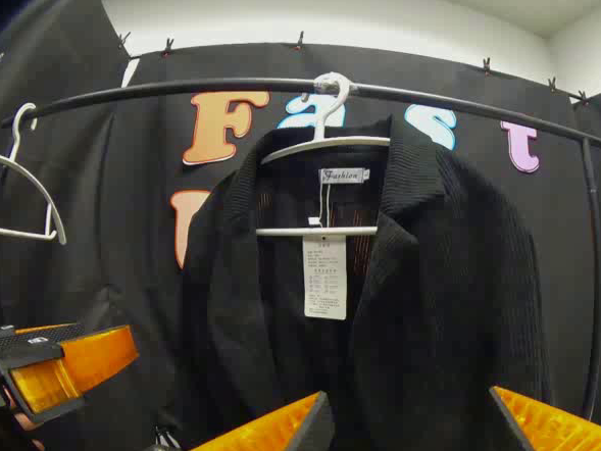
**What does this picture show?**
A dark ribbed garment with a collar hangs on a white hanger from a black rail, with orange gripper fingers visible at the bottom edge.

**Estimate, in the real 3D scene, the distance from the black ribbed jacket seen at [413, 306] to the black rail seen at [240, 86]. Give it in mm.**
331

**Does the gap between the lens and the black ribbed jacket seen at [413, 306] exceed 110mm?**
Yes.

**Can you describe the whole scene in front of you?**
A dark ribbed garment hangs on a white hanger from a black rail, with a white tag dangling inside it and another white hanger off to the left. Behind it, colorful cut-out letters are fixed to a black cloth backdrop that is clipped up along a white wall. Orange and black gripper parts show along the bottom of the view, and another orange and black device is at the left.

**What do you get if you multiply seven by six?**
Seven times six is 42.

